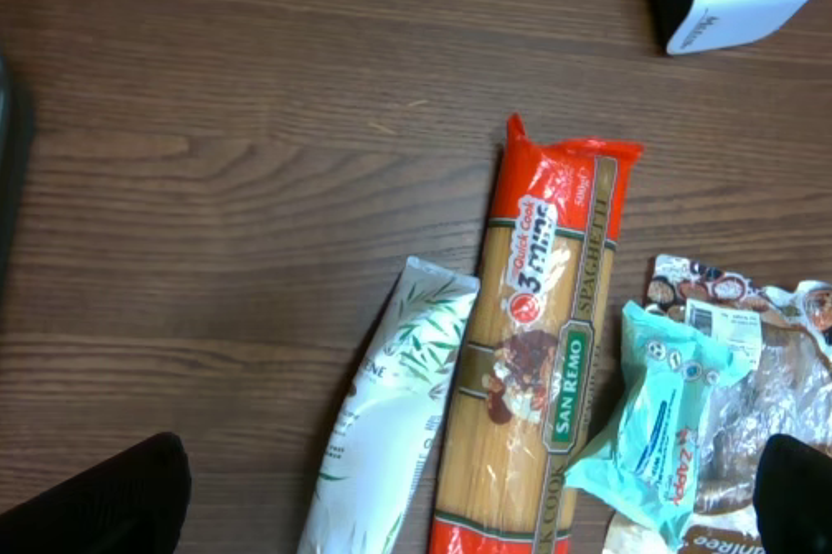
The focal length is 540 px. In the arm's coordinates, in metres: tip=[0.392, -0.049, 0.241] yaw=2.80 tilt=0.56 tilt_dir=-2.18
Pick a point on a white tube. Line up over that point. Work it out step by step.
White tube: pixel (390, 414)
Where the gripper would land: (401, 365)
Offset right in the image ≈ -0.004 m
Offset up in the image ≈ -0.027 m
Image right, in the arm's axes = (cos(yaw), sin(yaw)) = (cos(2.80), sin(2.80)) = (-0.942, 0.335)
Image up, in the arm's axes = (-sin(yaw), cos(yaw)) = (-0.335, -0.942)
Move = offset right * image right + offset up * image up = -0.004 * (-0.942, 0.335) + (-0.027) * (-0.335, -0.942) = (0.013, 0.024) m
Target = tip + move = (0.392, -0.049) + (0.013, 0.024) = (0.405, -0.025) m
Length of the move = sqrt(0.013^2 + 0.024^2) = 0.027 m
Lined up to begin with (within 0.02 m)? 0.027 >= 0.02, so no
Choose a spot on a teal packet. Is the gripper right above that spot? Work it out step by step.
Teal packet: pixel (636, 465)
Where the gripper would land: (401, 365)
Offset right in the image ≈ 0.137 m
Offset up in the image ≈ -0.059 m
Image right, in the arm's axes = (cos(yaw), sin(yaw)) = (cos(2.80), sin(2.80)) = (-0.942, 0.335)
Image up, in the arm's axes = (-sin(yaw), cos(yaw)) = (-0.335, -0.942)
Move = offset right * image right + offset up * image up = 0.137 * (-0.942, 0.335) + (-0.059) * (-0.335, -0.942) = (-0.109, 0.101) m
Target = tip + move = (0.392, -0.049) + (-0.109, 0.101) = (0.283, 0.052) m
Length of the move = sqrt((-0.109)^2 + 0.101^2) = 0.149 m
Lined up (within 0.02 m)? 0.149 >= 0.02, so no
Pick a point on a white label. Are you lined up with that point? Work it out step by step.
White label: pixel (732, 325)
Where the gripper would land: (401, 365)
Offset right in the image ≈ 0.217 m
Offset up in the image ≈ 0.022 m
Image right, in the arm's axes = (cos(yaw), sin(yaw)) = (cos(2.80), sin(2.80)) = (-0.942, 0.335)
Image up, in the arm's axes = (-sin(yaw), cos(yaw)) = (-0.335, -0.942)
Move = offset right * image right + offset up * image up = 0.217 * (-0.942, 0.335) + 0.022 * (-0.335, -0.942) = (-0.212, 0.052) m
Target = tip + move = (0.392, -0.049) + (-0.212, 0.052) = (0.180, 0.003) m
Length of the move = sqrt((-0.212)^2 + 0.052^2) = 0.218 m
Lined up (within 0.02 m)? 0.218 >= 0.02, so no
